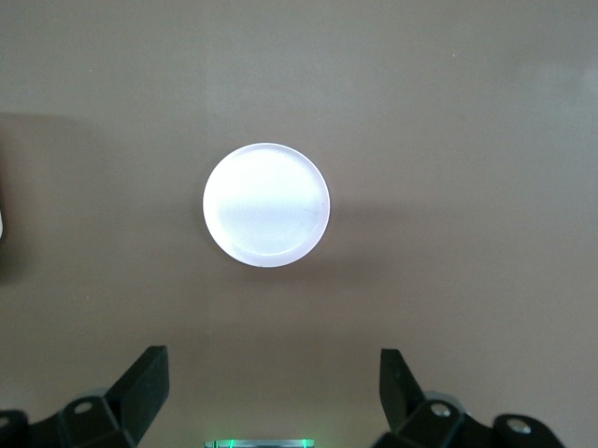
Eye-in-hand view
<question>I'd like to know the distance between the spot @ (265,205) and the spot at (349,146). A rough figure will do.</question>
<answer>~15 centimeters.</answer>
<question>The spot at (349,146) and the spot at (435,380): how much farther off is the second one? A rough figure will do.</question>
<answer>~10 centimeters.</answer>
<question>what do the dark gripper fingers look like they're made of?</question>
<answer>Black plastic or coated metal</answer>
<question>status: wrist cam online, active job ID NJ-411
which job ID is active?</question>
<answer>The active job ID is NJ-411.</answer>
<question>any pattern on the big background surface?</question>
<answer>No, plain with soft shadows</answer>
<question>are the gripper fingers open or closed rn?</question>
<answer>The gripper fingers are open, with a wide gap between them.</answer>
